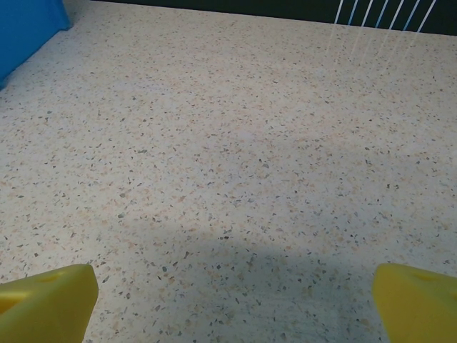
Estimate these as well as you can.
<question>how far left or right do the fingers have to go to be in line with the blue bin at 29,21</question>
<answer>22.9 centimeters to the left</answer>
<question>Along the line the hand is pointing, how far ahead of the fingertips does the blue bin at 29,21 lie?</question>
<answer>28.8 centimeters</answer>
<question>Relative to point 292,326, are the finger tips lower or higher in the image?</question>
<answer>higher</answer>
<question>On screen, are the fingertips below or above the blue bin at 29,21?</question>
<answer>below</answer>
